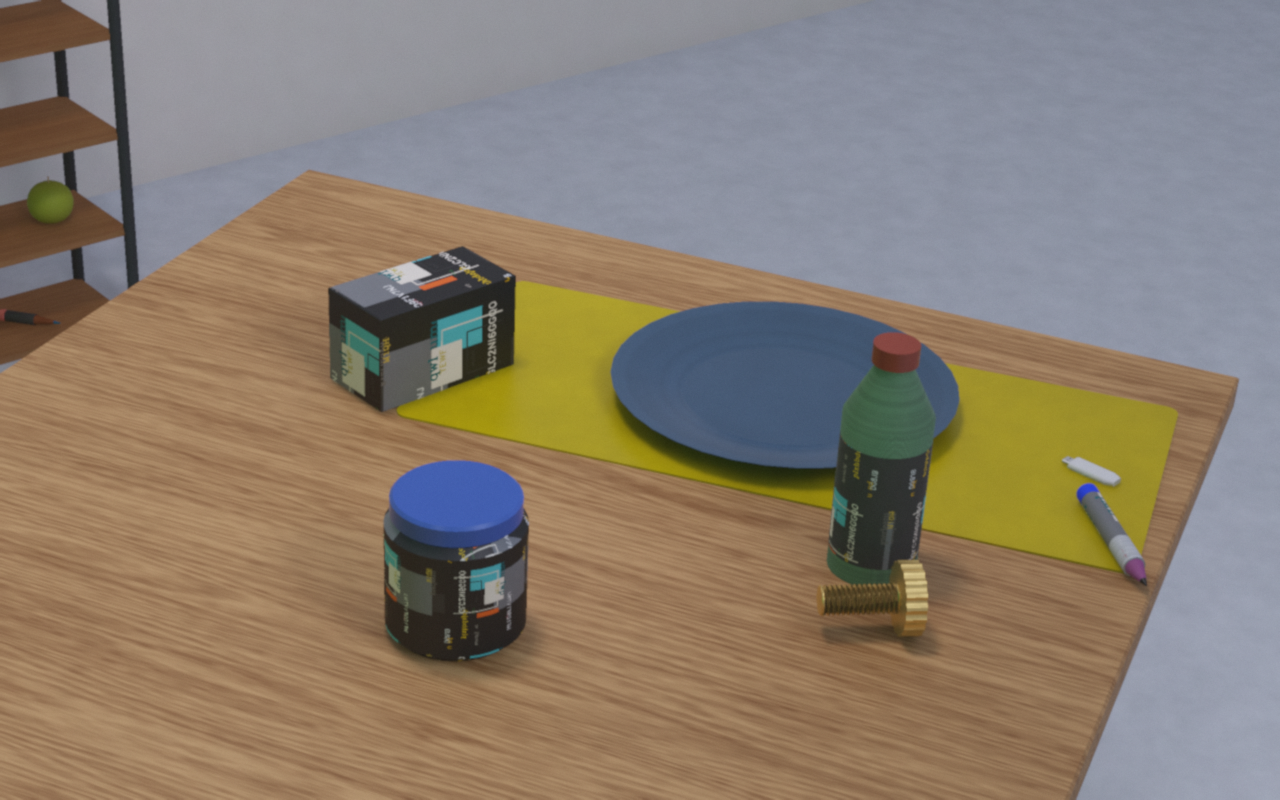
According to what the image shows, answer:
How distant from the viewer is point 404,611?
131.6cm

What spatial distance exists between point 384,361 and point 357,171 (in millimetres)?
2611

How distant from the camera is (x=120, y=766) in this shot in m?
1.226

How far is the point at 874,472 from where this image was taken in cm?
137.9

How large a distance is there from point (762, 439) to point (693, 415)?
0.188 ft

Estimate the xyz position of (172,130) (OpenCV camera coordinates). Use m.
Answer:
(-0.862, -0.497, 4.025)

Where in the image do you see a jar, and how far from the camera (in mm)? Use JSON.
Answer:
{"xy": [455, 560], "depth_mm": 1286}

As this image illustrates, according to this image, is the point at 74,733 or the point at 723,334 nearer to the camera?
the point at 74,733

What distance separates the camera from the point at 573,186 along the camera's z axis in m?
4.113

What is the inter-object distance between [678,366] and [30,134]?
6.511ft

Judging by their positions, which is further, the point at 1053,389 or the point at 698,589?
the point at 1053,389

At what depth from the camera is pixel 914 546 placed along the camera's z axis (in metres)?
1.418

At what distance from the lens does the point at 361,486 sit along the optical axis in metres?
1.502

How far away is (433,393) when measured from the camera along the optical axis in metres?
1.617

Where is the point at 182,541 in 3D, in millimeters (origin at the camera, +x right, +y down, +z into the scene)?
(-300, 93, 1431)

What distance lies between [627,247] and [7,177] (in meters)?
2.278

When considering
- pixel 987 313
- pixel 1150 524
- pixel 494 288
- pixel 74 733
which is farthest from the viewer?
pixel 987 313

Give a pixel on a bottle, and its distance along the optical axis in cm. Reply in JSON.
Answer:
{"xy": [882, 466], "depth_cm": 137.6}

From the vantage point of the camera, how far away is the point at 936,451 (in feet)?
5.178
